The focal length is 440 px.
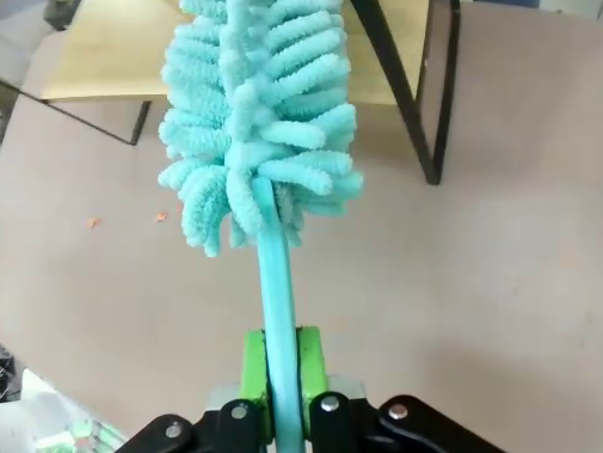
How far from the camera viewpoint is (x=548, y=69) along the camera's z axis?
1.161ft

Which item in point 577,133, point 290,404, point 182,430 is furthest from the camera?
point 577,133

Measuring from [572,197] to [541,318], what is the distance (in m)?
0.11

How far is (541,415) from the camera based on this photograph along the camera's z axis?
0.989 ft

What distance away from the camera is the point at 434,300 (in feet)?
1.20

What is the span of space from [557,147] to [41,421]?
806 millimetres

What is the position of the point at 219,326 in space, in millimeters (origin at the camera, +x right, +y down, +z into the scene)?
(-88, 108, 454)

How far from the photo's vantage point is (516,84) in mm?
366

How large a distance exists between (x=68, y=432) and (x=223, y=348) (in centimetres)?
39.9

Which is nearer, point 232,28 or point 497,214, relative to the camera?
point 232,28

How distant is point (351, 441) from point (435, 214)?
313mm

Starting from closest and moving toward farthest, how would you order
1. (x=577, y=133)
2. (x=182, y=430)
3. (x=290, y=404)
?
1. (x=182, y=430)
2. (x=290, y=404)
3. (x=577, y=133)

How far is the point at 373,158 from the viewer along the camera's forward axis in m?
0.42

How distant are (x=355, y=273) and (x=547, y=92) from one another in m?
0.25

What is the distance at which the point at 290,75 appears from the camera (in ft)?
0.43

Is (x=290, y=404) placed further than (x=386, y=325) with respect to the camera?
No

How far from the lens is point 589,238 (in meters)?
0.31

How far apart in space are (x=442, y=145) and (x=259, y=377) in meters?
0.32

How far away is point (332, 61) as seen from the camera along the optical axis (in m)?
0.13

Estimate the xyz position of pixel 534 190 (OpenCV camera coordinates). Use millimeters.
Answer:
(204, -31, 343)

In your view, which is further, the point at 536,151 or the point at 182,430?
the point at 536,151

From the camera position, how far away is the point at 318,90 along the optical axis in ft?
0.45

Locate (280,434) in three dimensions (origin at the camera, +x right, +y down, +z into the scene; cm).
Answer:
(-0.5, 6.1, 11.9)
